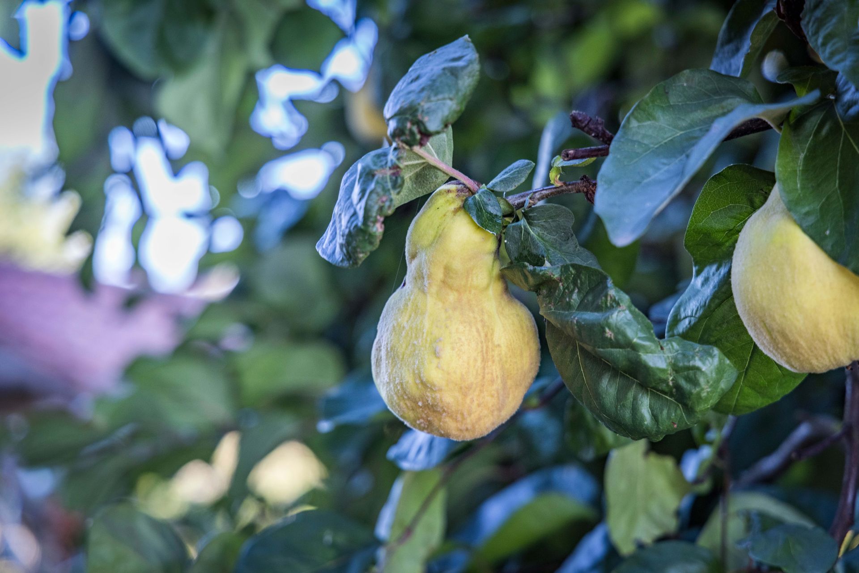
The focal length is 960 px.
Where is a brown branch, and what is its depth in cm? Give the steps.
Pixel: (604, 150)
Edge pixels: (561, 151), (771, 125)
Size in pixels = √((771 - 561)² + (151 - 125)²) = 212 px
Actual size ≈ 8.9 cm
Distance from the camera = focal length · actual size / size in pixels = 960 · 8.9 / 212 = 40.3 cm
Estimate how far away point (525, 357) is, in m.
0.403
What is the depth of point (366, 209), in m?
0.366
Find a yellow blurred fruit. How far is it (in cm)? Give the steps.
Pixel: (453, 328)
Edge pixels: (447, 185), (459, 438)
Size in pixels = √((459 - 447)² + (438 - 185)²) = 253 px
Actual size ≈ 10.4 cm
Distance from the camera = focal length · actual size / size in pixels = 960 · 10.4 / 253 = 39.5 cm
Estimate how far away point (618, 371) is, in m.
0.380
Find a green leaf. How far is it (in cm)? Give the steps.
Pixel: (716, 292)
Edge pixels: (716, 173), (741, 412)
Size in pixels = √((741 - 716)² + (412 - 173)²) = 240 px
Actual size ≈ 10.4 cm
Distance from the camera = focal length · actual size / size in pixels = 960 · 10.4 / 240 = 41.6 cm
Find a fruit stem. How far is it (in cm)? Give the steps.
Pixel: (554, 192)
Edge pixels: (508, 200), (595, 184)
Size in pixels = √((595 - 508)² + (200 - 184)²) = 88 px
Actual size ≈ 3.7 cm
Distance from the camera = focal length · actual size / size in pixels = 960 · 3.7 / 88 = 40.4 cm
